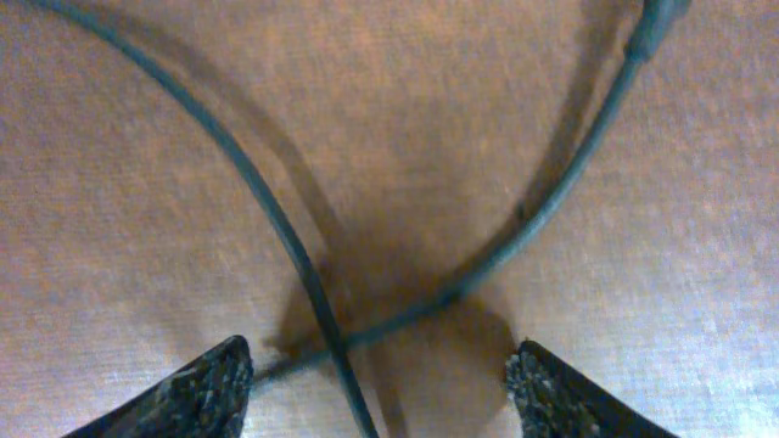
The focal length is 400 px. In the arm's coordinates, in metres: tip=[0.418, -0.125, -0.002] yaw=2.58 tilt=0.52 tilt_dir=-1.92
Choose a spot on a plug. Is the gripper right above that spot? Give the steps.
Plug: at (650, 22)
Going straight down, the gripper lands at: (391, 348)
Offset right in the image ≈ 0.066 m
Offset up in the image ≈ 0.085 m
Image right, in the arm's axes = (cos(yaw), sin(yaw)) = (cos(2.58), sin(2.58)) = (-0.846, 0.533)
Image up, in the arm's axes = (-sin(yaw), cos(yaw)) = (-0.533, -0.846)
Move = offset right · image right + offset up · image up = 0.066 · (-0.846, 0.533) + 0.085 · (-0.533, -0.846) = (-0.101, -0.037) m
New position = tip + move = (0.418, -0.125) + (-0.101, -0.037) = (0.317, -0.162) m
Length of the move = √((-0.101)² + (-0.037)²) = 0.108 m
Lined up (within 0.02 m)? 0.108 ≥ 0.02, so no
